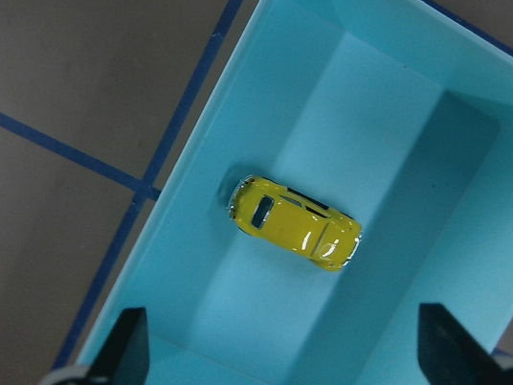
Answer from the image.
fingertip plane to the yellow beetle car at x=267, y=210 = 17.7 centimeters
